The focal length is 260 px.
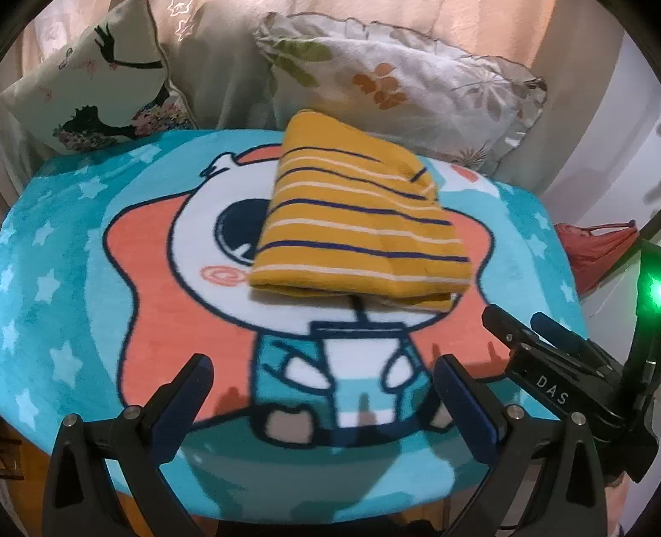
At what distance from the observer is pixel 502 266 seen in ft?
1.040

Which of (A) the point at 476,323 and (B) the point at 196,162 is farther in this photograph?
(B) the point at 196,162

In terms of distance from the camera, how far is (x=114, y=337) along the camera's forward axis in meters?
0.181

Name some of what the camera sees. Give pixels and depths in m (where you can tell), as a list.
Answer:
- bird-print pillow [98, 93]
- teal cartoon blanket [65, 266]
- floral pillow [412, 84]: 0.293 m

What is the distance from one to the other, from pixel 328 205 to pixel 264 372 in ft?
0.507

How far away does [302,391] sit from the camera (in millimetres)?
199

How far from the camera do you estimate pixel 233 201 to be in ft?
0.928

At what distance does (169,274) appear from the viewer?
0.226 metres

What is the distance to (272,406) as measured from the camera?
18.8 centimetres

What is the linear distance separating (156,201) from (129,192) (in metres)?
0.059

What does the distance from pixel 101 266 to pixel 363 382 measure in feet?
1.013

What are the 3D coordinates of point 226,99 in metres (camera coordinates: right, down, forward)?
(-0.178, -0.295, 0.356)

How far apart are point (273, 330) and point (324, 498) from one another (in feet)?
0.515

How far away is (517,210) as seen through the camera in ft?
1.343

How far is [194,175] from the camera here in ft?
0.979

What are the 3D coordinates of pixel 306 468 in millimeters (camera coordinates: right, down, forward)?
(-18, 161, 164)

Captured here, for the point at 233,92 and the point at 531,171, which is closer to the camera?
the point at 233,92

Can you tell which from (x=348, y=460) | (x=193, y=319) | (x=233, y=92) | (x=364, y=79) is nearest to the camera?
(x=348, y=460)
